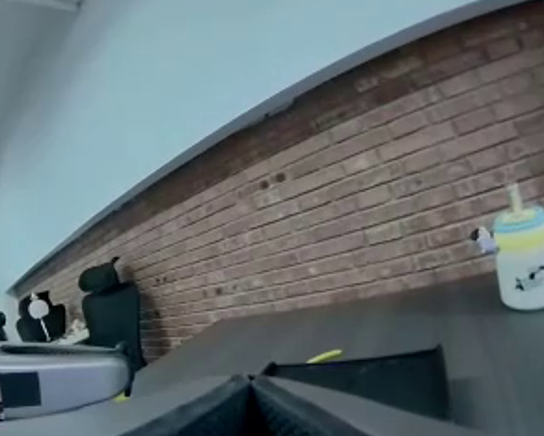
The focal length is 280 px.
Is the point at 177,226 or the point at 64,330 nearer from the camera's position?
the point at 177,226

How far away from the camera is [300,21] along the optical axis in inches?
30.30

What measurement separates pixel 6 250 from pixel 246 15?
3.567 m

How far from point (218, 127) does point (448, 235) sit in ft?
2.648

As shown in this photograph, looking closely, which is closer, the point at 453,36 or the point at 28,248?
the point at 453,36

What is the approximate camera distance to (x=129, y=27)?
1.100m

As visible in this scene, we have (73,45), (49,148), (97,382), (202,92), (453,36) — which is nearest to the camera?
(97,382)

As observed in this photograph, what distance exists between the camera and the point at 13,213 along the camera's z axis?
6.983 feet

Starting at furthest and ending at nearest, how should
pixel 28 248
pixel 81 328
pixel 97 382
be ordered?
pixel 28 248 → pixel 81 328 → pixel 97 382

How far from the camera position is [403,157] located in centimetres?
80.9

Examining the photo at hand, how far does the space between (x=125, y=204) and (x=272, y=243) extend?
2.966 feet

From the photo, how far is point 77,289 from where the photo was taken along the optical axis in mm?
1894

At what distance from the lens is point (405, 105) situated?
2.585 feet

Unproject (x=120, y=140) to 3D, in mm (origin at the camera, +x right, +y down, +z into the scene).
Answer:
(-706, -375, 1203)

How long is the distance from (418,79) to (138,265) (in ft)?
4.968

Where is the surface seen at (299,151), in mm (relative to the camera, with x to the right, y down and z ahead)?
(93, -226, 956)

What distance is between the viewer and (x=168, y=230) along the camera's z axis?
1.288 meters

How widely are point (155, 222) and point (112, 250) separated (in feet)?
1.584

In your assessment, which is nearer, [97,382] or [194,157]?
[97,382]

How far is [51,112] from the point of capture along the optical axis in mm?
1526

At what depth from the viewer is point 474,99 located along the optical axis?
695 mm

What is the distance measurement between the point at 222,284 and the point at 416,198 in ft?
2.686

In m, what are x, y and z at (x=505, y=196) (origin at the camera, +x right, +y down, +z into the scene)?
(0.661, -0.072, 0.681)
